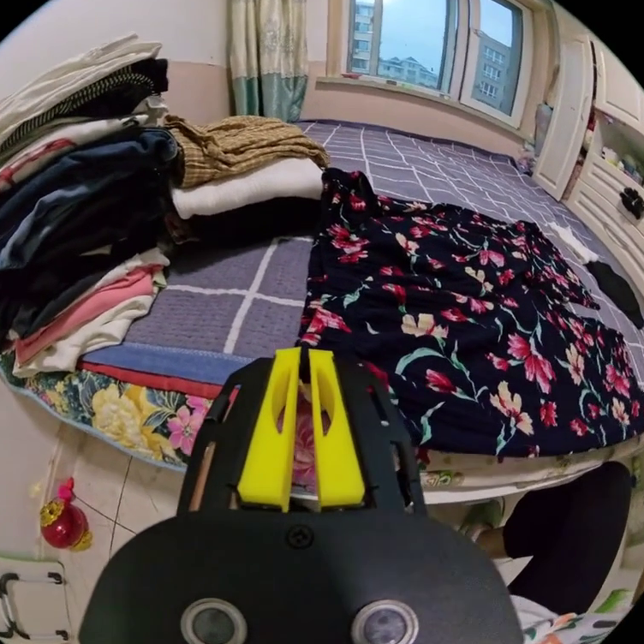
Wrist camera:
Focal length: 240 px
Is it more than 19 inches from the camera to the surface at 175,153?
no
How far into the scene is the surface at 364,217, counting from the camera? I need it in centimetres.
42.3
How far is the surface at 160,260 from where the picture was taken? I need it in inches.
11.5
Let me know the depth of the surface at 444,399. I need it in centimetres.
22.2
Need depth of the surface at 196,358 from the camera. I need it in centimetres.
23.1
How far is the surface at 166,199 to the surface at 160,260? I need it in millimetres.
88
